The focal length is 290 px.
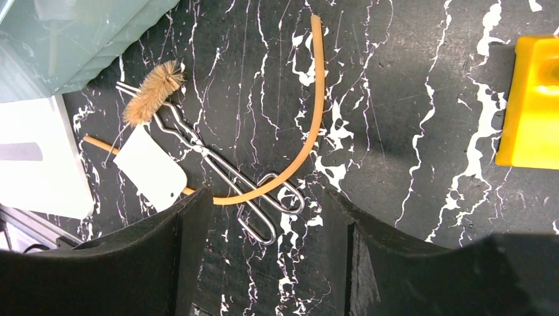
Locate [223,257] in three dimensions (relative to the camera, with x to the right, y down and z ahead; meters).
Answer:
(-0.065, 0.112, 0.332)

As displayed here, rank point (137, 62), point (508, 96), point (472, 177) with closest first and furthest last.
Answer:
point (508, 96) → point (472, 177) → point (137, 62)

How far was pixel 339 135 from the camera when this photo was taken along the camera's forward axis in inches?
9.16

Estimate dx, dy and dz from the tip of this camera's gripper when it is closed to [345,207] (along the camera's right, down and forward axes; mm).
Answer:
(34, 1, -38)

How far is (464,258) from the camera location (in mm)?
41

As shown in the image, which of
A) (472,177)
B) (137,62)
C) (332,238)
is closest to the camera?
(332,238)

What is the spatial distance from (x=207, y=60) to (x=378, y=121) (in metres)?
0.165

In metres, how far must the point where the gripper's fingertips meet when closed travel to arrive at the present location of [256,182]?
0.133

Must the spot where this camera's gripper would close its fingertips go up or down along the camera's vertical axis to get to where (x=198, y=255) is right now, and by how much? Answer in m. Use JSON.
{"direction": "down", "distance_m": 0.024}

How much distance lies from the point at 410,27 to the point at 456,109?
0.064 meters

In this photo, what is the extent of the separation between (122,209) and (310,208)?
0.924ft

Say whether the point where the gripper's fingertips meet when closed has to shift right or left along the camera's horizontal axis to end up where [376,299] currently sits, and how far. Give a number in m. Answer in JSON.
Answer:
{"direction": "right", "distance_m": 0.031}

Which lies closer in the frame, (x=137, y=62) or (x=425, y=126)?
(x=425, y=126)

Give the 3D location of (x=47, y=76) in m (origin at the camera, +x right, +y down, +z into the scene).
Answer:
(-0.219, -0.080, 0.265)

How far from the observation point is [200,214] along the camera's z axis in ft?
0.426

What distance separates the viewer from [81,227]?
1.520ft

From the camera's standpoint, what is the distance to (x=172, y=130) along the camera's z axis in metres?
0.308

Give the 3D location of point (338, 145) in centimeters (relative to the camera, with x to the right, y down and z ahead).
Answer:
(4.8, -1.3, 23.6)

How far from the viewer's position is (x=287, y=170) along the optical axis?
252mm

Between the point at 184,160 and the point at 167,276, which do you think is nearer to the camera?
the point at 167,276

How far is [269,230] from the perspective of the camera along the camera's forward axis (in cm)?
29.1

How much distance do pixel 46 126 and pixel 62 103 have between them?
0.162 feet

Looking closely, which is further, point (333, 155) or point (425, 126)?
point (333, 155)

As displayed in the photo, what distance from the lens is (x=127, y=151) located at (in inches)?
13.48

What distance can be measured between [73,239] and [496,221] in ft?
1.950

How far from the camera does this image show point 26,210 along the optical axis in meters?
0.541

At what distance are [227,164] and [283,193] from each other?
6.5 centimetres
